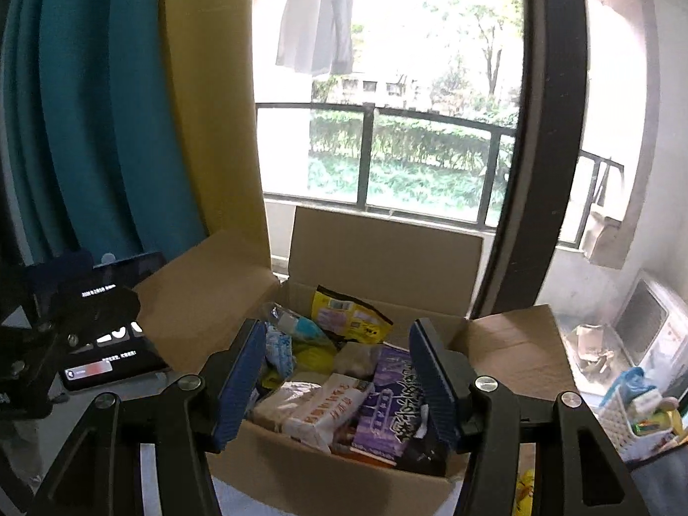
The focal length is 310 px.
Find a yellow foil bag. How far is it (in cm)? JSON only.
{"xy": [348, 315], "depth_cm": 39.1}
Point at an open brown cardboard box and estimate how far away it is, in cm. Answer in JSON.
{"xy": [321, 489], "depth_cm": 20.4}
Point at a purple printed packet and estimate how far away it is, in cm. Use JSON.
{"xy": [395, 398], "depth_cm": 31.1}
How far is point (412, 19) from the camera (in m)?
1.259
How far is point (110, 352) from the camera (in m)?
0.342
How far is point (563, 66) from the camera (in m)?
0.220
